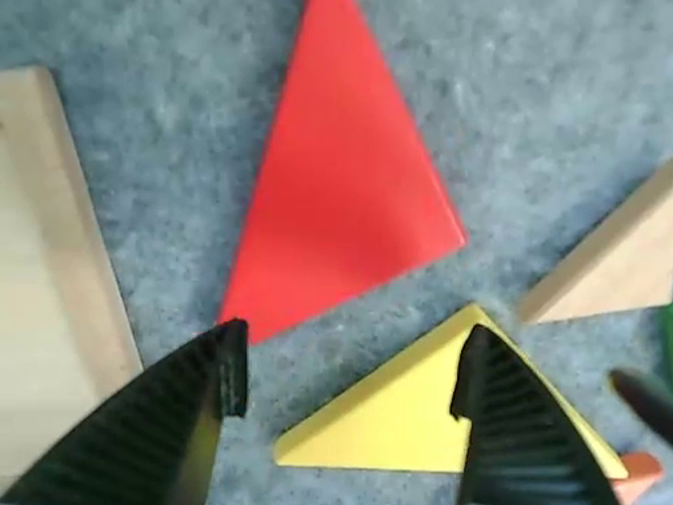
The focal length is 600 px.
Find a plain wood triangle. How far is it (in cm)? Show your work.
Pixel: (619, 263)
Endpoints: (593, 231), (662, 304)
Size in pixels = √((662 − 593)² + (304 − 231)²) = 100 px
Real size ≈ 2.4 cm
Depth = focal length × real size / size in pixels = 600 × 2.4 / 100 = 14.4 cm
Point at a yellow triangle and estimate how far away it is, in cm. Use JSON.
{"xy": [432, 419], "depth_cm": 15.5}
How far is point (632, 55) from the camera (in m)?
0.124
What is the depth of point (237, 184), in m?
0.138
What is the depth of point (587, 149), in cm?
13.3
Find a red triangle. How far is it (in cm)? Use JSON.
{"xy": [345, 172], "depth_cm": 13.0}
